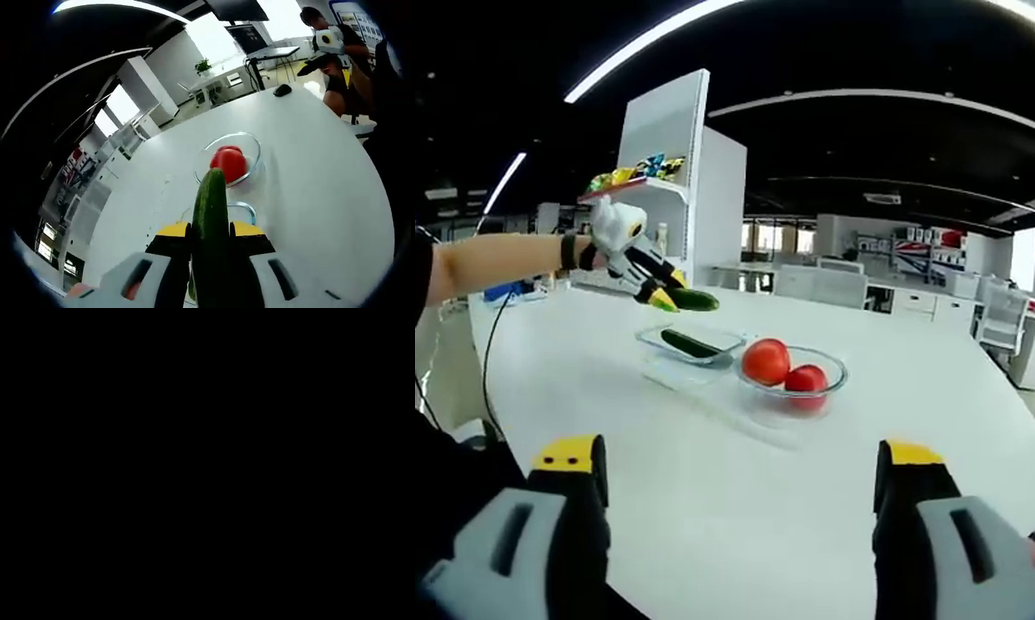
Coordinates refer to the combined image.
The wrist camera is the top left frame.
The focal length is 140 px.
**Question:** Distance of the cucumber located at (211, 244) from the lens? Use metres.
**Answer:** 0.081 metres

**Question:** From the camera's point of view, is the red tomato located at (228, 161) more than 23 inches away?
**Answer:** nope

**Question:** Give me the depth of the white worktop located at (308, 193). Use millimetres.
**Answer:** 202 millimetres

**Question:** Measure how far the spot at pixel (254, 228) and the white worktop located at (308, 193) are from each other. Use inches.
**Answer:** 7.6 inches

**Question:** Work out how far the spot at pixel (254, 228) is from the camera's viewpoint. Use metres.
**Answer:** 0.089 metres

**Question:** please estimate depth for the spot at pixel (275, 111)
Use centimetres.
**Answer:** 43.3 centimetres

